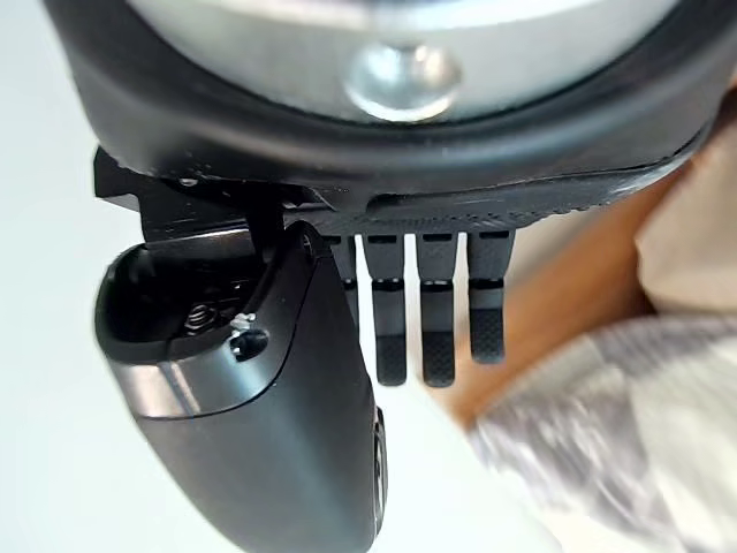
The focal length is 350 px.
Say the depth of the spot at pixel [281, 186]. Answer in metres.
0.073
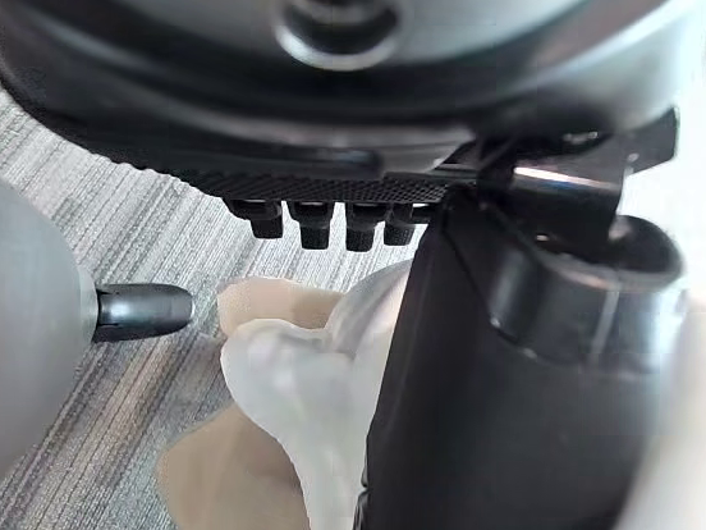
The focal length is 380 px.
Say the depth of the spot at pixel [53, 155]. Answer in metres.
0.483
